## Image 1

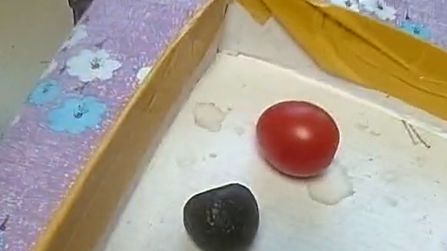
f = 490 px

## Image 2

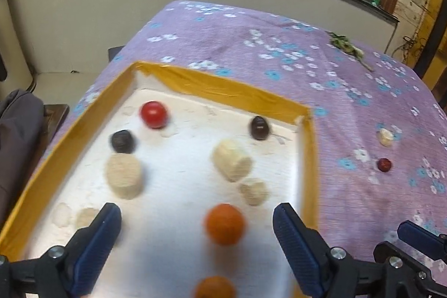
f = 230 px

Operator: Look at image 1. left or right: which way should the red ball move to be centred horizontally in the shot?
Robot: left
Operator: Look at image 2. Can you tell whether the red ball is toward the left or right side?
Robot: left
